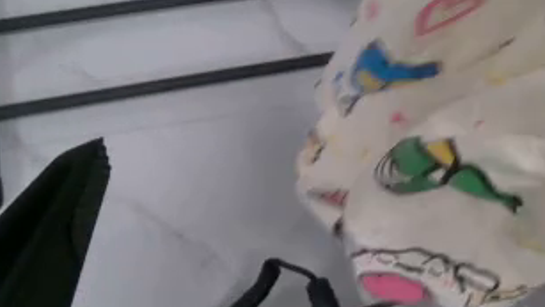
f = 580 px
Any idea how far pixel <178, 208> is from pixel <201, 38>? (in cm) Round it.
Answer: 27
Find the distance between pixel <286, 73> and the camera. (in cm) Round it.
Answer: 87
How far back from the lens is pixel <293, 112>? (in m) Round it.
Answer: 0.85
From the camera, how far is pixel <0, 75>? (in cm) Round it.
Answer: 83
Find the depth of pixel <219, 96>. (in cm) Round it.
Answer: 85
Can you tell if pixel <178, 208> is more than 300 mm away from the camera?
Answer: yes
